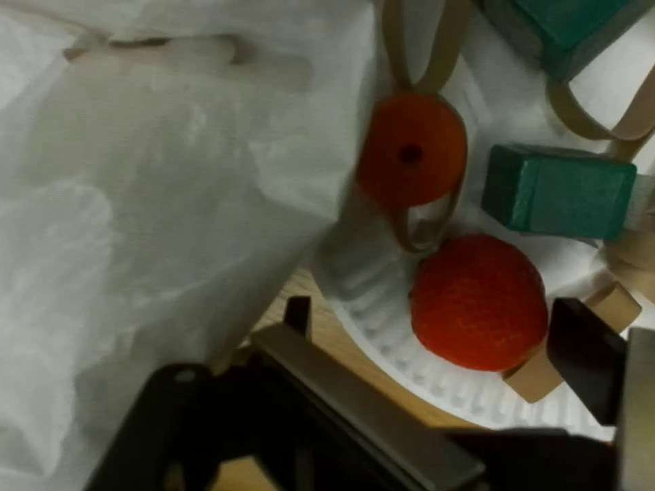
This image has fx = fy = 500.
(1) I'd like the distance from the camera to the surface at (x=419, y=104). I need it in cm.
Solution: 14.8 cm
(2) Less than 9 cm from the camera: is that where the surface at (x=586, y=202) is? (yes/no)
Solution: no
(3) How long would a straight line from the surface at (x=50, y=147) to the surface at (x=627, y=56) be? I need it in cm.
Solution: 17.1 cm
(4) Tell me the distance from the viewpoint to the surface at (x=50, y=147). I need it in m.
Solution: 0.111 m
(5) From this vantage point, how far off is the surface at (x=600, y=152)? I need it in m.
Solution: 0.169 m
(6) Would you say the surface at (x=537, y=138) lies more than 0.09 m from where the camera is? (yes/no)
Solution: yes
